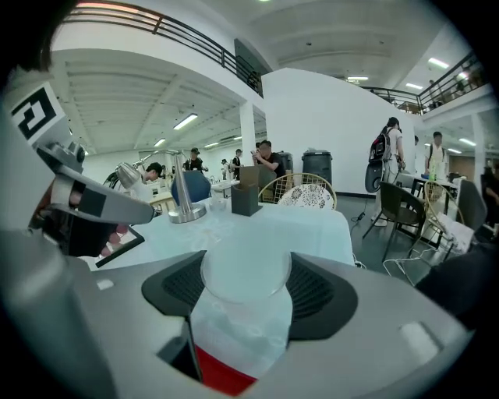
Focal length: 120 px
From where the camera sits, does the cup at (246, 296) lie nearer than the point at (297, 164)?
=> yes
From where the camera sits, does the point at (245, 255) lie nearer than the point at (282, 108)?
=> yes
From where the camera sits, does the point at (246, 181) lie nearer than the point at (337, 251)?
=> no
From where the camera sits, does the point at (188, 141) lie nearer than the point at (184, 206)?
=> no
Could you tell me how far apart the cup at (246, 296) and the point at (246, 181) really are? (in centimetres)
=> 34.5
how far apart the point at (297, 164) and the point at (282, 108)
(in centimetres)
=> 154.4
What's the length of the vector from the point at (337, 251) to the point at (188, 141)? (in centimetres)
=> 587.5
